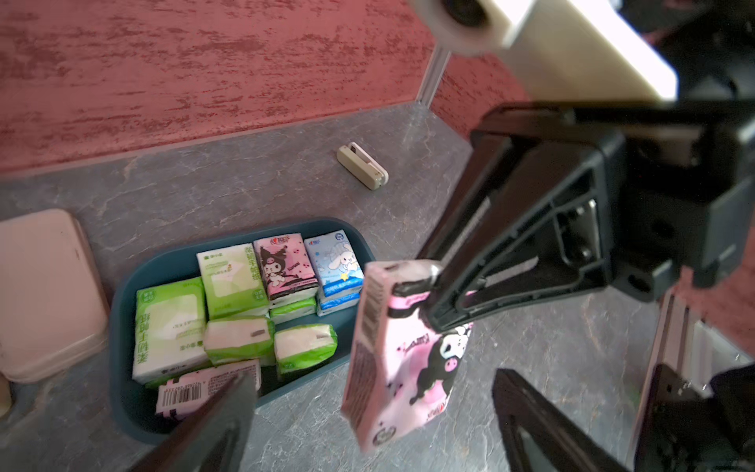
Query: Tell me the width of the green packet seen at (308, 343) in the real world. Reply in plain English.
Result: For the green packet seen at (308, 343), the width is 4 centimetres.
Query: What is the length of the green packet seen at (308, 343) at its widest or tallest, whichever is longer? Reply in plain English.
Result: The length of the green packet seen at (308, 343) is about 5 centimetres.
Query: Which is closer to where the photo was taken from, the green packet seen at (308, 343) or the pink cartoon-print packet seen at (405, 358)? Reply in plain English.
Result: Looking at the green packet seen at (308, 343) and the pink cartoon-print packet seen at (405, 358), what sits nearer the lens is the pink cartoon-print packet.
